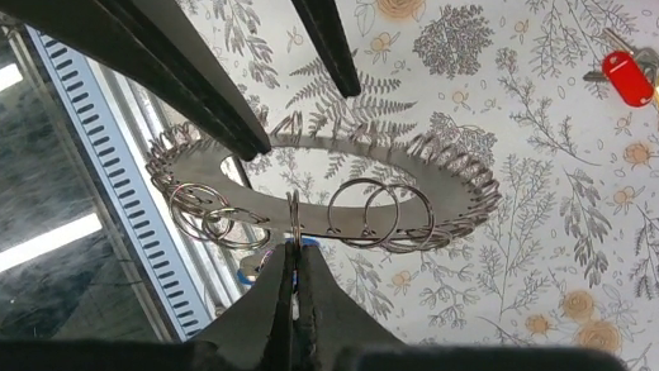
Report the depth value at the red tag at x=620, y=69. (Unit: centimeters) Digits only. 39.1
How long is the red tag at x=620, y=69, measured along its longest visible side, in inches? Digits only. 1.9
